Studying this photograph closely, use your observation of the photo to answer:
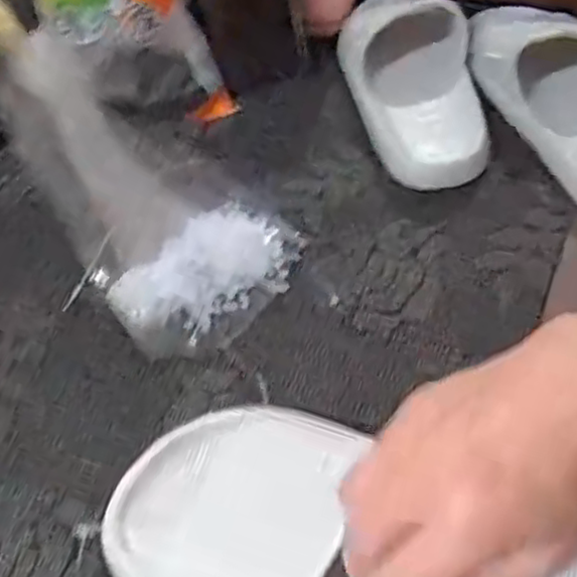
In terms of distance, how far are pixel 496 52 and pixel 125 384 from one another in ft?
1.23

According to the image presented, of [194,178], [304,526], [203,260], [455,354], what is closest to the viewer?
[304,526]

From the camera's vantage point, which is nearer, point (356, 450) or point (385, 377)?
point (356, 450)

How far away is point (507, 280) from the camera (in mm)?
469

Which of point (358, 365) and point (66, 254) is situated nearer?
point (358, 365)

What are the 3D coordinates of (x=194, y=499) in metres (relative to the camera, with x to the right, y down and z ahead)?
(-0.049, 0.111, 0.396)

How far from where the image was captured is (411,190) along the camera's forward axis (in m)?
0.53

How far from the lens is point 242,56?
0.62 meters

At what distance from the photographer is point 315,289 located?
489 mm

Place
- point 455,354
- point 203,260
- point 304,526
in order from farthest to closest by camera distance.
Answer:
point 203,260, point 455,354, point 304,526

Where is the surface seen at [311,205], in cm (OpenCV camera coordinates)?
(1.8, -6.4, 54.3)

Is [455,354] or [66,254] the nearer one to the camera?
[455,354]

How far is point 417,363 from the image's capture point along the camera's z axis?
0.45 metres

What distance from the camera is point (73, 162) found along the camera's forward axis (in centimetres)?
60.0

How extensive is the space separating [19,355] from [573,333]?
361mm

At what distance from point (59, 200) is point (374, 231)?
0.25 meters

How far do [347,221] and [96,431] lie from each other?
22.2 cm

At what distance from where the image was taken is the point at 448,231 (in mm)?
499

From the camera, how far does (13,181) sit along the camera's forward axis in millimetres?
598

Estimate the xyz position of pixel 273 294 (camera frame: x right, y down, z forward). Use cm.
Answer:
(-1.0, 0.4, 49.0)

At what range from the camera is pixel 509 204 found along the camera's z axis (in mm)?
498

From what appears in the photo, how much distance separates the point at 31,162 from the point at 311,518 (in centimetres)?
39.1

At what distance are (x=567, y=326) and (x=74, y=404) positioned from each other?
311mm
